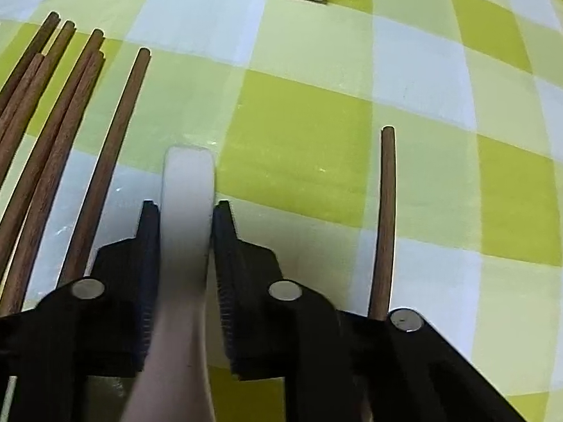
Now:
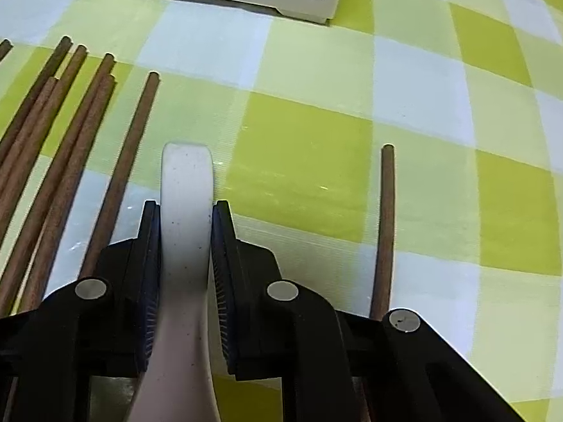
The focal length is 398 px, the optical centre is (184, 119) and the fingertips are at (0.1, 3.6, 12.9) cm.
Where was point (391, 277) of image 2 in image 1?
[392, 266]
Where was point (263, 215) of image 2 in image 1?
[259, 197]
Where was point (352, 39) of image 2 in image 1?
[350, 17]
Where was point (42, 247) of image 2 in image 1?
[26, 231]
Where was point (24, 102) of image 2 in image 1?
[9, 80]
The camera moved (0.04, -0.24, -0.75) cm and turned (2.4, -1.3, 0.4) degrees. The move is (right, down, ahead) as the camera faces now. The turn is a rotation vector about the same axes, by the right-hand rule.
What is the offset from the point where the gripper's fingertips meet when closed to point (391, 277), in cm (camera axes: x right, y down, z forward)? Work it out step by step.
Same point in image 1: (392, 266)
Lens distortion: too large to triangulate
Depth by eye ≈ 12.4 cm
Right of the camera ≈ 7.6 cm
Down from the camera ≈ 5.9 cm
Offset = (right, down, depth) - fingertips = (7.6, 5.9, 12.4) - (0.1, 3.6, 12.9) = (7.5, 2.3, -0.5) cm
Between the fingers? no
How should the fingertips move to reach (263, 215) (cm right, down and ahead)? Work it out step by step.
Same point in image 1: (259, 197)
Lens distortion: small
Corrected for the turn = (259, 197) rotated by (-2.4, 1.3, -0.4) degrees = (270, 214)
Shift in x = 270 - 263 = 7 px, too small to triangulate
Depth by eye ≈ 14.3 cm
Right of the camera ≈ 2.9 cm
Down from the camera ≈ 3.6 cm
Offset = (right, down, depth) - fingertips = (2.9, 3.6, 14.3) - (0.1, 3.6, 12.9) = (2.8, 0.0, 1.4) cm
Between the fingers? maybe
